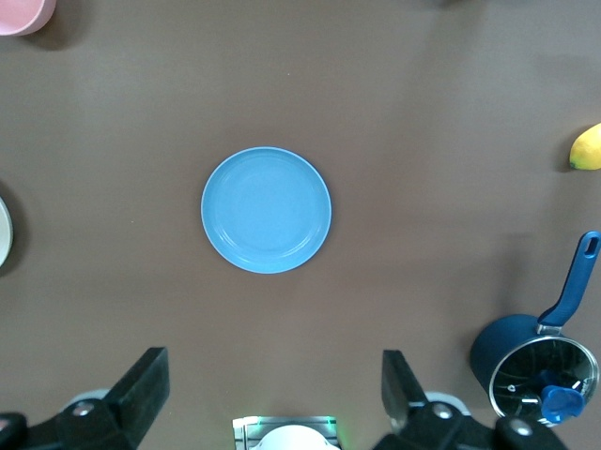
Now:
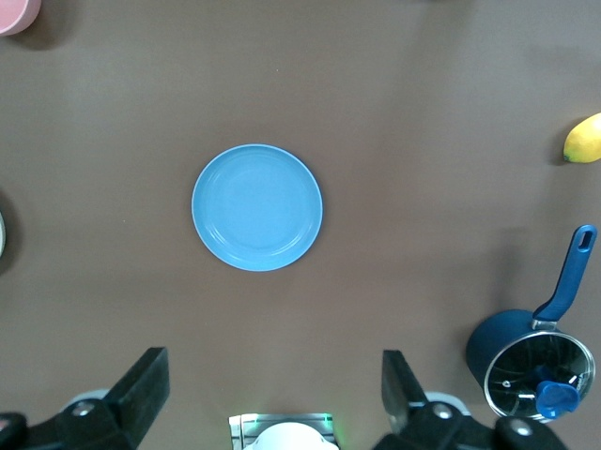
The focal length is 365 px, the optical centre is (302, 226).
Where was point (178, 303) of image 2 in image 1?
[185, 304]
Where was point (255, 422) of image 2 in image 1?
[259, 424]
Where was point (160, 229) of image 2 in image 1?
[168, 230]
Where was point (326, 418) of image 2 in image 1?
[329, 421]
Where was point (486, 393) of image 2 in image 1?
[491, 397]
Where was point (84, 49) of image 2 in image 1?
[97, 50]
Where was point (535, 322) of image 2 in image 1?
[540, 327]
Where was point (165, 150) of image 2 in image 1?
[175, 151]
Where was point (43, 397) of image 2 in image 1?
[46, 397]
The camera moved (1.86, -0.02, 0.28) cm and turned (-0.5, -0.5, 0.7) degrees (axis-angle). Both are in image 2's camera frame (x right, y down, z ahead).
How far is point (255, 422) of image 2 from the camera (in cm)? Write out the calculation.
Same point in image 1: (259, 424)
Lens distortion: small
With the camera's turn undone = (259, 424) rotated by (0.5, 0.5, -0.7) degrees = (265, 420)
Parallax in x = 265 − 255 = 10 px
Pixels from centre = 265 − 302 = -37 px
Depth = (focal length × move right − pixels from centre × move ahead) ÷ parallax = (365 × 1.86 − (-37) × 0.28) ÷ 10 = (678.9 − (-10.36)) ÷ 10 = 689.26 ÷ 10 = 68.9 cm
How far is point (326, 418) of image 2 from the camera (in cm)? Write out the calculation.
Same point in image 1: (329, 421)
Lens distortion: small
With the camera's turn undone = (329, 421) rotated by (0.5, 0.5, -0.7) degrees = (334, 417)
Parallax in x = 334 − 326 = 8 px, too small to triangulate
Estimated depth ≈ 68.2 cm
